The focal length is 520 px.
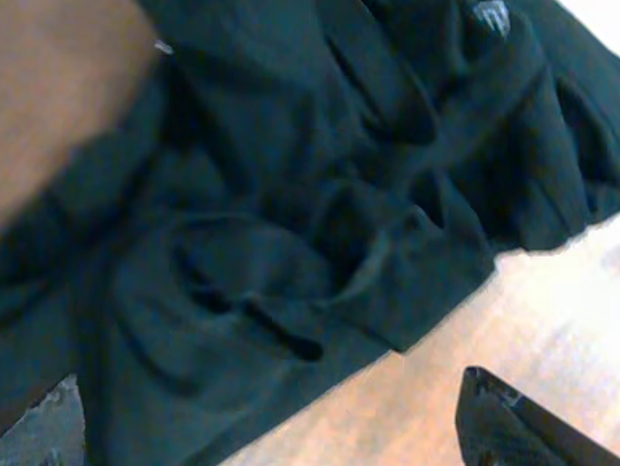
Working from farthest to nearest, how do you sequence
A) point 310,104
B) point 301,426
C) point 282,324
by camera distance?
1. point 301,426
2. point 282,324
3. point 310,104

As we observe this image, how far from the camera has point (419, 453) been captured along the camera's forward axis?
1.033 feet

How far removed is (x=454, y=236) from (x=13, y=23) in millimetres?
253

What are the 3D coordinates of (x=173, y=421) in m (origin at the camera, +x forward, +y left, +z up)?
(0.235, 0.062, -0.085)

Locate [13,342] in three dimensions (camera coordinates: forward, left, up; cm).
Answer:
(23.9, 14.0, -5.2)

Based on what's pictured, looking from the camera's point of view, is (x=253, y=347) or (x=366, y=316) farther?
(x=366, y=316)

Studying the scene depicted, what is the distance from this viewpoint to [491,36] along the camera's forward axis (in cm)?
23.5

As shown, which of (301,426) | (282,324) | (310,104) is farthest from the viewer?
(301,426)

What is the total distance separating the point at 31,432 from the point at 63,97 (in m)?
0.228

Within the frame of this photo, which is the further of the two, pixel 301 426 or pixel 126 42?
pixel 301 426

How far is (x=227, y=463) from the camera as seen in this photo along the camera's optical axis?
294 millimetres

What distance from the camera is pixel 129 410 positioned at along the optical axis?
0.753 ft

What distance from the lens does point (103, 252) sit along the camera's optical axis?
0.247m

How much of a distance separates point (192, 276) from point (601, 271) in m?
0.245

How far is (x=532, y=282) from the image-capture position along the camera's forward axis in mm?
318

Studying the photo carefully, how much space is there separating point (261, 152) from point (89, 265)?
0.099 m

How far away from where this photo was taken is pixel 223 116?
24.2cm

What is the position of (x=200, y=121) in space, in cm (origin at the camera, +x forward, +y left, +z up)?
(25.0, 5.4, 5.4)

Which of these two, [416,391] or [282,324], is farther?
[416,391]

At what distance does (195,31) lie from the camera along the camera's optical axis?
221 mm

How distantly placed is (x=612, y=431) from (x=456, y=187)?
7.48 inches

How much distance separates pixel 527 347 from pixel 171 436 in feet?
0.691

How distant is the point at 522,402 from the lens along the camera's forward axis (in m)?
0.081
